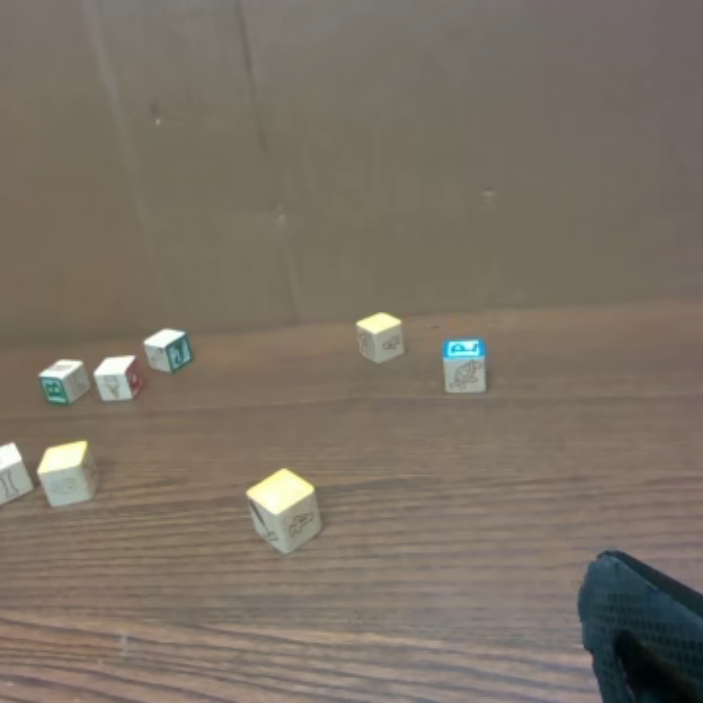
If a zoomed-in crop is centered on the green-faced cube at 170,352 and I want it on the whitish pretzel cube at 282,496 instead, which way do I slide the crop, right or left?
Right

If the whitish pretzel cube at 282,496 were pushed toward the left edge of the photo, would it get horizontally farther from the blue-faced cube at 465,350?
Yes

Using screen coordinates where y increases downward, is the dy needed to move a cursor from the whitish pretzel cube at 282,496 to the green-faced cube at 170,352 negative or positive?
Negative

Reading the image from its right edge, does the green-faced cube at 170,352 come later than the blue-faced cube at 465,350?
Yes

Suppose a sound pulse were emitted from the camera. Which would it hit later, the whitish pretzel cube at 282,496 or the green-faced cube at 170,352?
The green-faced cube

